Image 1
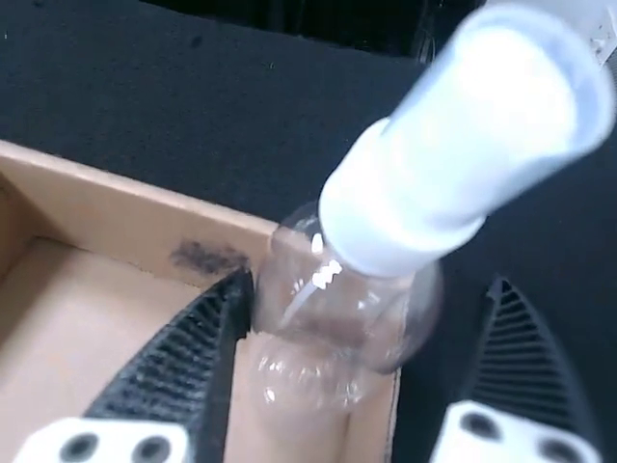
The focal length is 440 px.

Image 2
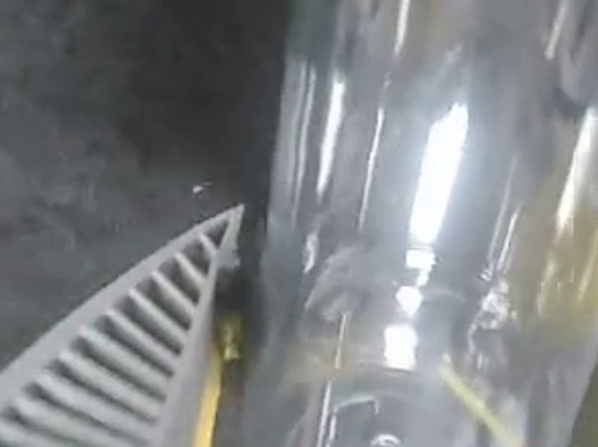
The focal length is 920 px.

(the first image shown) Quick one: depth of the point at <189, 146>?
234 mm
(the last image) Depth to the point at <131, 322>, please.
109 mm
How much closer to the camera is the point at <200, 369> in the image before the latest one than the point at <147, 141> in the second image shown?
38 mm
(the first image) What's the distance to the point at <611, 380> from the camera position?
175 mm
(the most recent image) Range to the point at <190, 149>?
128 mm
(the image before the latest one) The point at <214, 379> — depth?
90 mm
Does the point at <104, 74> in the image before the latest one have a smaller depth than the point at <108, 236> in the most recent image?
No
